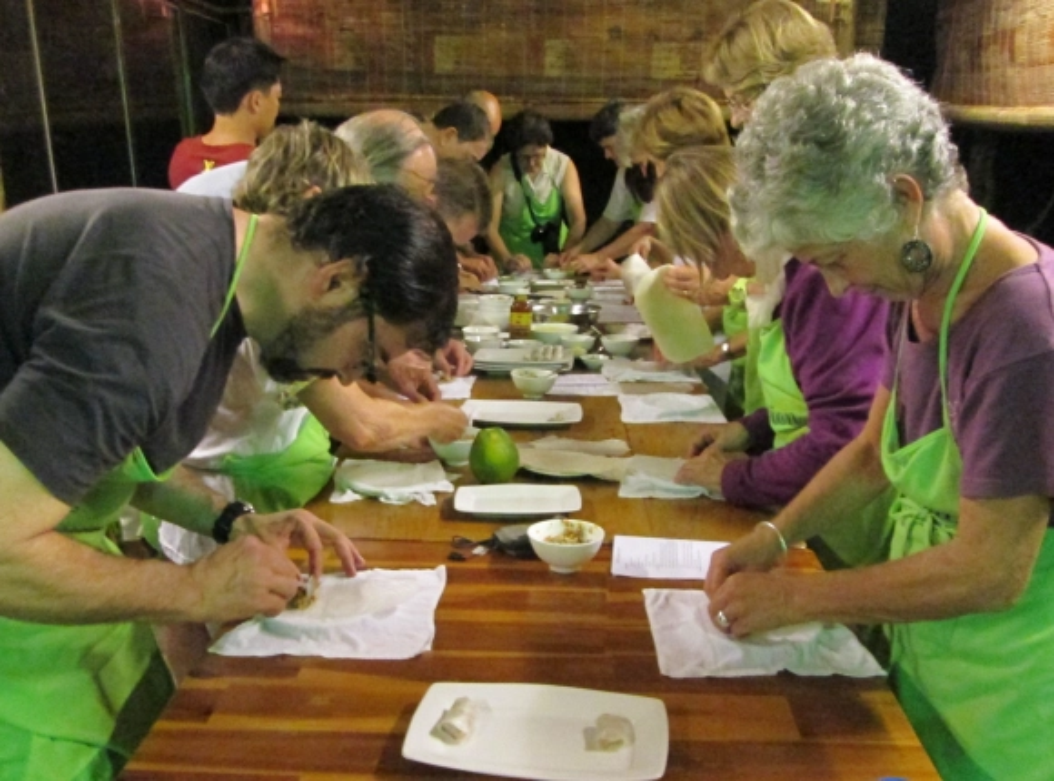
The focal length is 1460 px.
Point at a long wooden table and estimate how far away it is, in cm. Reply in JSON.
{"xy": [527, 647], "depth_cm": 212.0}
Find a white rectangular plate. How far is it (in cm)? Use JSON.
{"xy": [517, 500], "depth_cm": 261.0}
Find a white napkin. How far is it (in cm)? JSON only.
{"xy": [745, 654], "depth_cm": 208.7}
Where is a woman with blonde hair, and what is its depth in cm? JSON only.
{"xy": [791, 360], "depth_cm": 263.9}
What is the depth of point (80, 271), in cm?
188.2
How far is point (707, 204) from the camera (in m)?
2.810
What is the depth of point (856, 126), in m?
1.957
